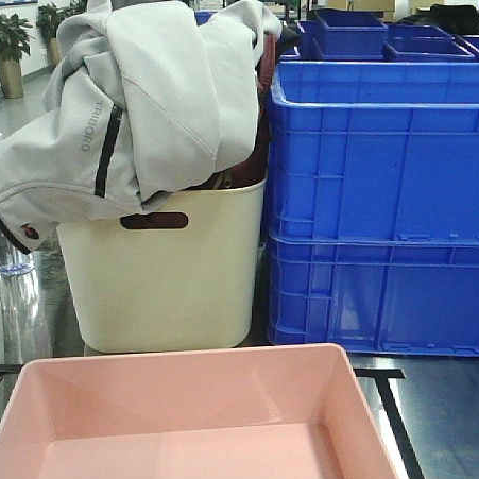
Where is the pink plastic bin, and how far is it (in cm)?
(293, 423), 57.4 cm
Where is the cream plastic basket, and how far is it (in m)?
(180, 273), 0.626 m
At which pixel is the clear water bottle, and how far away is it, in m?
(13, 260), 0.865 m
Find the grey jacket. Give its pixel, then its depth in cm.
(142, 103), 45.9 cm
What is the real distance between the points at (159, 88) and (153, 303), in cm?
27.3
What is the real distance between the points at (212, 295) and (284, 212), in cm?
13.4
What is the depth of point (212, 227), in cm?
60.0
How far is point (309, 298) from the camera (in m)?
0.655
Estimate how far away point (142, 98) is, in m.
0.459
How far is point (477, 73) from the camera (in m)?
0.813
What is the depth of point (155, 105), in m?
0.463
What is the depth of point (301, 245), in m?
0.621
